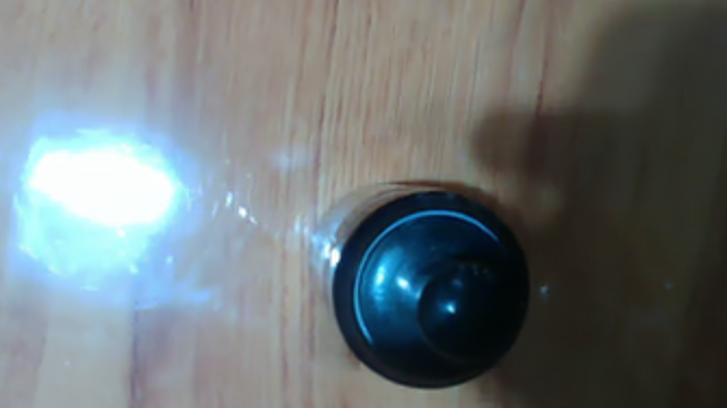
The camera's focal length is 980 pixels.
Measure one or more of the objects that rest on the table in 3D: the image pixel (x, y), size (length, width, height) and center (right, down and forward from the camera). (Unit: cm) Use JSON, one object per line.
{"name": "black round bottle", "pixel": [428, 285], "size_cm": [6.1, 5.6, 15.5], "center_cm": [1.2, 2.3, 35.1]}

